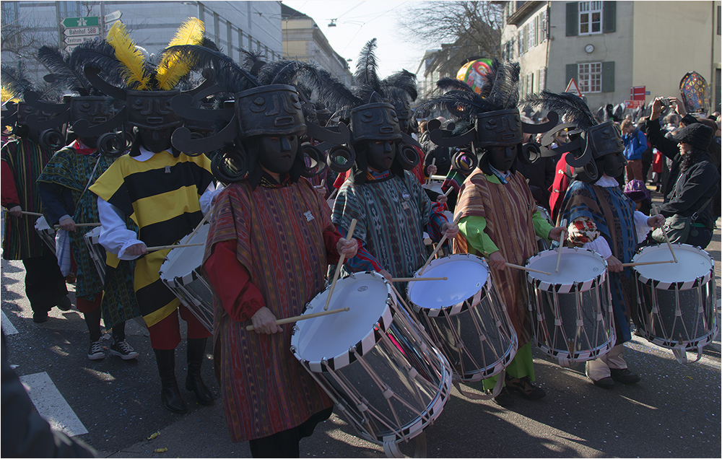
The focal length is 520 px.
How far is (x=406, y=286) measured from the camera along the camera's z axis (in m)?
3.21

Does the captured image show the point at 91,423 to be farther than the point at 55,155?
No

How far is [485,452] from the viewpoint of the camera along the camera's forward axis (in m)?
3.01

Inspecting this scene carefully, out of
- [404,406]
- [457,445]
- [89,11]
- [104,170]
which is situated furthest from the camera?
[89,11]

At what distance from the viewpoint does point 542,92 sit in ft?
13.3

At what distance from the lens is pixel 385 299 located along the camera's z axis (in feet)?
7.26

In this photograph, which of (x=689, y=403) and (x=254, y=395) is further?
(x=689, y=403)

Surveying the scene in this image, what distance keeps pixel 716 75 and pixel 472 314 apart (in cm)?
2996

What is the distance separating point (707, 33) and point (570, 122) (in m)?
27.1

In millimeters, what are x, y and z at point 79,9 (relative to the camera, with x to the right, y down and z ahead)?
(-9986, -7812, 18344)

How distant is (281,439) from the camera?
243cm

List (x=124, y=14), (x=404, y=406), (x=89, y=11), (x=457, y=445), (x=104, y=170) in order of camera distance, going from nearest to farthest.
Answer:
1. (x=404, y=406)
2. (x=457, y=445)
3. (x=104, y=170)
4. (x=89, y=11)
5. (x=124, y=14)

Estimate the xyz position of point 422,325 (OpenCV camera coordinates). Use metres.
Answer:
(0.31, 0.49, 2.63)

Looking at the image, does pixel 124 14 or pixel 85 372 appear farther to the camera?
pixel 124 14

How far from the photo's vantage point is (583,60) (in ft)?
81.5

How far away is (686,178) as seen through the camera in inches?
197

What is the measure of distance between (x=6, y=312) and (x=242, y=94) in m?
4.95

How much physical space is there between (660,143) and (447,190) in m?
2.65

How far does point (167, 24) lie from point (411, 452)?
2278 centimetres

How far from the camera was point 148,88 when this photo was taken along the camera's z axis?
3.39m

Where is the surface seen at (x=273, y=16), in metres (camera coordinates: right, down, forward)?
(-5.72, -14.02, 34.03)

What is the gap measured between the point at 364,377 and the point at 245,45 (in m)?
27.2

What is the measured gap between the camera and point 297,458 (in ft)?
8.22
